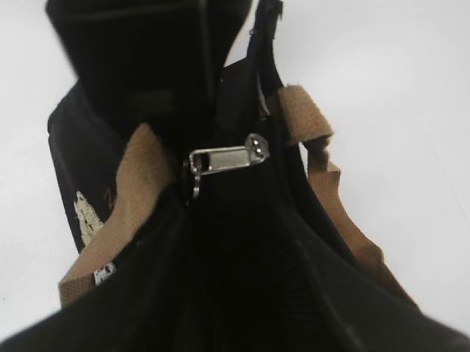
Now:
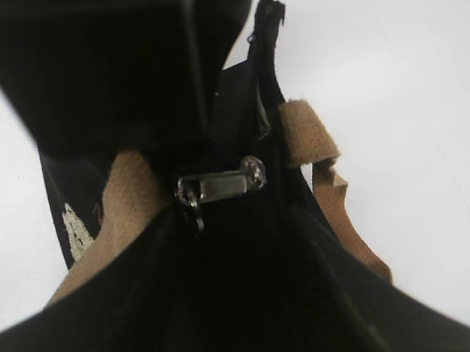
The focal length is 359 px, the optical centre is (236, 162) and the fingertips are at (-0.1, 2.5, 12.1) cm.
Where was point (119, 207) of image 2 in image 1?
[132, 184]
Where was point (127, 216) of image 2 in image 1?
[139, 191]
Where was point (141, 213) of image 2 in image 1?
[153, 185]
